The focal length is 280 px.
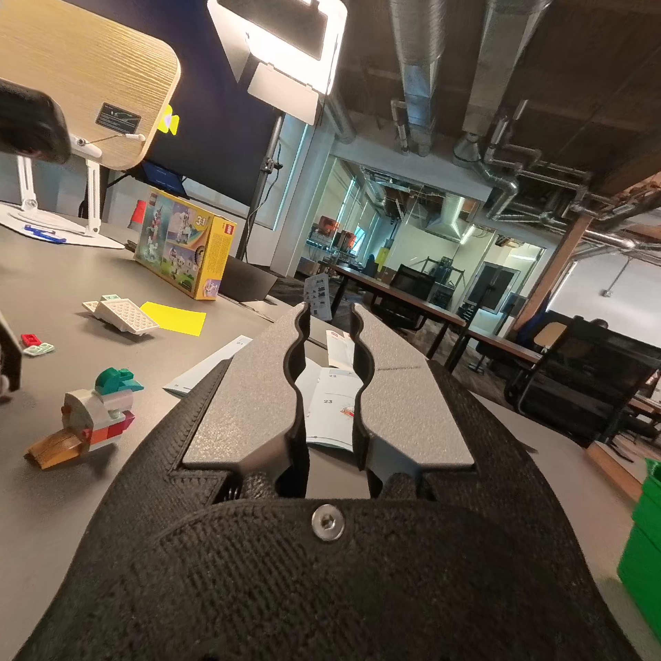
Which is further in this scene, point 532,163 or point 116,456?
point 532,163

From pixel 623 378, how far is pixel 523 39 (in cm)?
260.6

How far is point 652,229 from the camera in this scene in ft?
14.665

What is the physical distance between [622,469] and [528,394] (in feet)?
5.036

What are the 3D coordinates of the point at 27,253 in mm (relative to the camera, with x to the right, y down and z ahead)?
(-420, -107, 384)

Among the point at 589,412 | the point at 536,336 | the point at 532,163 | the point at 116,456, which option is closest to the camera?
the point at 116,456

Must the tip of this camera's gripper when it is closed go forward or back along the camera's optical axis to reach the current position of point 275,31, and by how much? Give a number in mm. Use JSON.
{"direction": "forward", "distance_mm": 302}

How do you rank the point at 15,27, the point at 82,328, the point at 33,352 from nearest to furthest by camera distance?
1. the point at 33,352
2. the point at 82,328
3. the point at 15,27

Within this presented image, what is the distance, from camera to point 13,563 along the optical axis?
0.362 ft

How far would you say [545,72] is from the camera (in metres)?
2.995

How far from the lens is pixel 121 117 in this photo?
18.63 inches

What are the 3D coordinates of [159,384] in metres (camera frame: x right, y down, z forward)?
(-0.148, 0.047, 0.240)

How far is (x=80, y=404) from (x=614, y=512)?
0.546m

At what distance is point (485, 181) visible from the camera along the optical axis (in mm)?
4377

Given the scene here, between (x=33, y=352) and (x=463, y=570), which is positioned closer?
(x=463, y=570)

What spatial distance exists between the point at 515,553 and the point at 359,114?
618.1 cm

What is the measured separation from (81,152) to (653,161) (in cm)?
477.4

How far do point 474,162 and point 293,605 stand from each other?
5.317 m

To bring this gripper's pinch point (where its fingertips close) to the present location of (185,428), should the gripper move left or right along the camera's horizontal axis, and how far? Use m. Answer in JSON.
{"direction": "left", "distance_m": 0.037}

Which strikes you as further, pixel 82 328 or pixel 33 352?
pixel 82 328

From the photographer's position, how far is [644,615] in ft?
0.655

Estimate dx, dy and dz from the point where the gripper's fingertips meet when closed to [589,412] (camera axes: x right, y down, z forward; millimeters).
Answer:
(1515, 496, 1469)

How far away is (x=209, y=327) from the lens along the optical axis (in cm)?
38.7

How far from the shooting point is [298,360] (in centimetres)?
10.5

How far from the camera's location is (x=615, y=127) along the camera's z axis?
2.964 meters

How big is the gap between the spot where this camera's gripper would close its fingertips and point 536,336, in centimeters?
266.1

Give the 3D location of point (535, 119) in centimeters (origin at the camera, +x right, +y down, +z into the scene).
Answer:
(251.7, -259.7, 341.0)
